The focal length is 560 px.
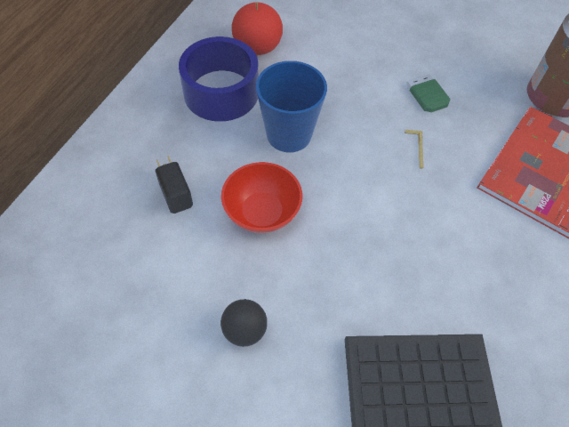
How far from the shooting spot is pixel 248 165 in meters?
0.60

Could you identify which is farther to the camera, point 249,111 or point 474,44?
point 474,44

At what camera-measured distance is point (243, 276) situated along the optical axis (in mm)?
563

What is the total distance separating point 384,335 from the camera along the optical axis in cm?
52.2

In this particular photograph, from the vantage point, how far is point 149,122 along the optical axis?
664 mm

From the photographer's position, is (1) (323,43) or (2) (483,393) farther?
(1) (323,43)

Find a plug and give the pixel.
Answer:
(428, 93)

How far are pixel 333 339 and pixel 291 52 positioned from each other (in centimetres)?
39.1

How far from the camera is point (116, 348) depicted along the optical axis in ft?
1.71

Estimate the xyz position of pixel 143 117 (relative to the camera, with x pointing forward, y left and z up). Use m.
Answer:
(0.668, 0.169, 0.115)

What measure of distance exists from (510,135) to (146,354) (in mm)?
475

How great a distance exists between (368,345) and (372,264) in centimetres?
9.4

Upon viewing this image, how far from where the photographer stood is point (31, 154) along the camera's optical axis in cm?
84.5

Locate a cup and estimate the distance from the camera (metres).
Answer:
(291,95), 0.644 metres

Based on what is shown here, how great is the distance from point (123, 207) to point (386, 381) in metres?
0.33

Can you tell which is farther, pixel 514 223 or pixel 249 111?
pixel 249 111

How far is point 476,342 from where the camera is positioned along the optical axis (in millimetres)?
520

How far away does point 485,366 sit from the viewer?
50.8 cm

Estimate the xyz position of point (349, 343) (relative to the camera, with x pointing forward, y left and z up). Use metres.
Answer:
(0.515, -0.061, -0.121)
